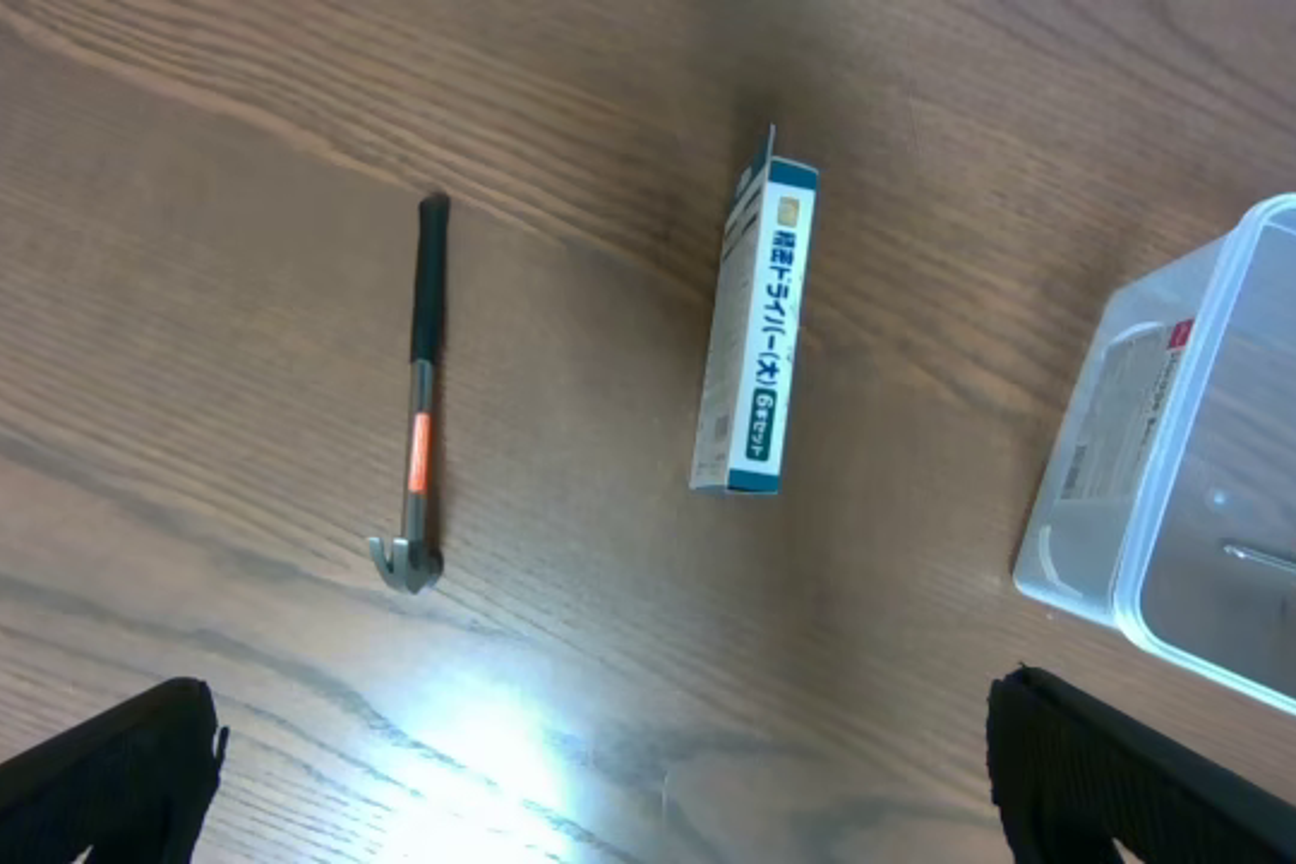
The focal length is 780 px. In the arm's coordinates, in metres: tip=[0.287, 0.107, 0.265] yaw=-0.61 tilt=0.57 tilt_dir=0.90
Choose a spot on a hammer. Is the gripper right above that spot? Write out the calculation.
Hammer: at (411, 565)
Spot straight below the gripper: (578, 571)
Error right in the picture: about -0.069 m
Error up in the picture: about 0.004 m
Picture right, in the arm's axes = (cos(yaw), sin(yaw)) = (cos(-0.61), sin(-0.61)) = (0.820, -0.573)
Picture up, in the arm's axes = (-sin(yaw), cos(yaw)) = (0.573, 0.820)
Move = error right * picture right + error up * picture up = -0.069 * (0.820, -0.573) + 0.004 * (0.573, 0.820) = (-0.054, 0.043) m
Target = tip + move = (0.287, 0.107) + (-0.054, 0.043) = (0.233, 0.150) m
Length of the move = sqrt((-0.054)^2 + 0.043^2) = 0.069 m
Lined up (within 0.02 m)? 0.069 >= 0.02, so no
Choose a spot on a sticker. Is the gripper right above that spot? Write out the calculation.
Sticker: at (1141, 363)
Spot straight below the gripper: (578, 571)
Error right in the picture: about 0.243 m
Error up in the picture: about 0.094 m
Picture right, in the arm's axes = (cos(yaw), sin(yaw)) = (cos(-0.61), sin(-0.61)) = (0.820, -0.573)
Picture up, in the arm's axes = (-sin(yaw), cos(yaw)) = (0.573, 0.820)
Move = error right * picture right + error up * picture up = 0.243 * (0.820, -0.573) + 0.094 * (0.573, 0.820) = (0.253, -0.062) m
Target = tip + move = (0.287, 0.107) + (0.253, -0.062) = (0.540, 0.045) m
Length of the move = sqrt(0.253^2 + (-0.062)^2) = 0.260 m
Lined up (within 0.02 m)? 0.260 >= 0.02, so no
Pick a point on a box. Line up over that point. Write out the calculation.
Box: at (762, 265)
Spot straight below the gripper: (578, 571)
Error right in the picture: about 0.069 m
Error up in the picture: about 0.124 m
Picture right, in the arm's axes = (cos(yaw), sin(yaw)) = (cos(-0.61), sin(-0.61)) = (0.820, -0.573)
Picture up, in the arm's axes = (-sin(yaw), cos(yaw)) = (0.573, 0.820)
Move = error right * picture right + error up * picture up = 0.069 * (0.820, -0.573) + 0.124 * (0.573, 0.820) = (0.128, 0.062) m
Target = tip + move = (0.287, 0.107) + (0.128, 0.062) = (0.415, 0.169) m
Length of the move = sqrt(0.128^2 + 0.062^2) = 0.142 m
Lined up already (within 0.02 m)? 0.142 >= 0.02, so no
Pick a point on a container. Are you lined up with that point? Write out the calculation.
Container: at (1210, 452)
Spot straight below the gripper: (578, 571)
Error right in the picture: about 0.314 m
Error up in the picture: about 0.060 m
Picture right, in the arm's axes = (cos(yaw), sin(yaw)) = (cos(-0.61), sin(-0.61)) = (0.820, -0.573)
Picture up, in the arm's axes = (-sin(yaw), cos(yaw)) = (0.573, 0.820)
Move = error right * picture right + error up * picture up = 0.314 * (0.820, -0.573) + 0.060 * (0.573, 0.820) = (0.292, -0.131) m
Target = tip + move = (0.287, 0.107) + (0.292, -0.131) = (0.579, -0.024) m
Length of the move = sqrt(0.292^2 + (-0.131)^2) = 0.320 m
Lined up (within 0.02 m)? 0.320 >= 0.02, so no
